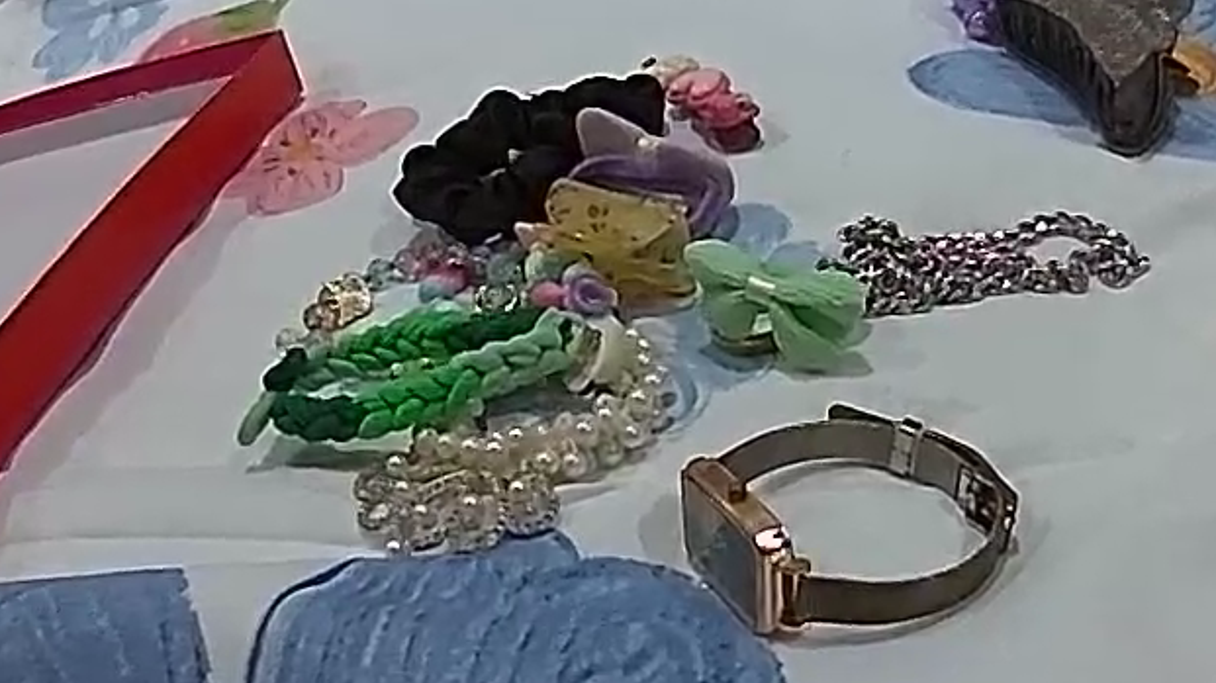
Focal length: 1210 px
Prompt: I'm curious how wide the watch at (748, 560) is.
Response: The watch at (748, 560): about 6.6 cm.

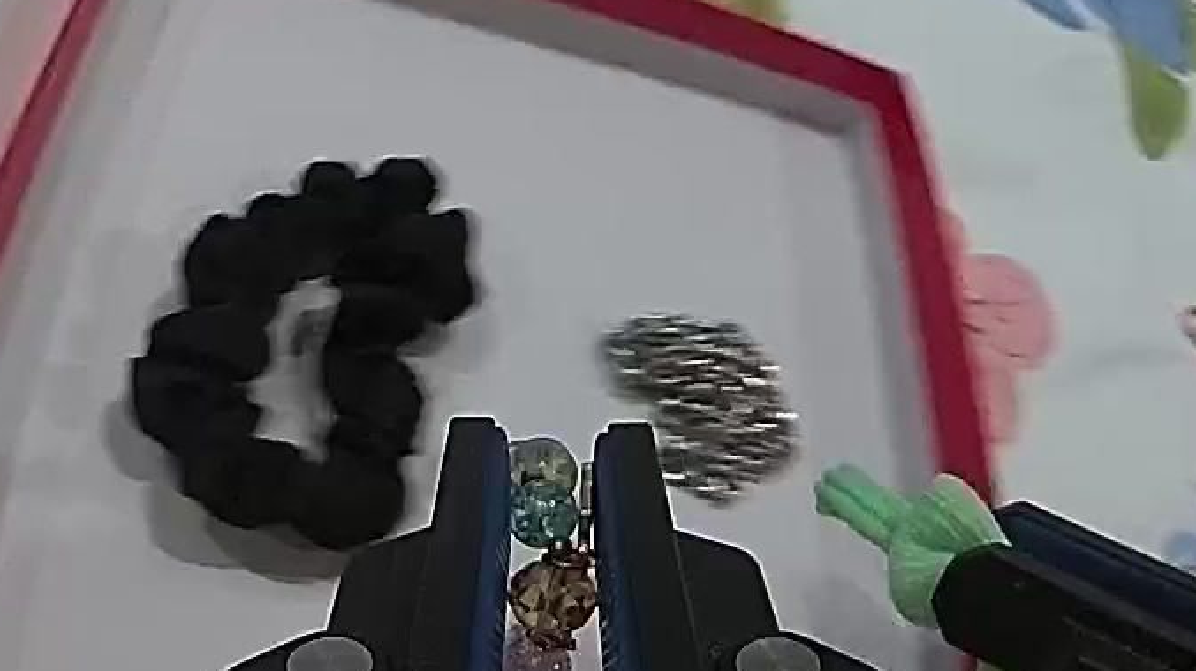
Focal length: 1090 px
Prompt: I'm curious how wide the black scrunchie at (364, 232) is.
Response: The black scrunchie at (364, 232): about 4.5 cm.

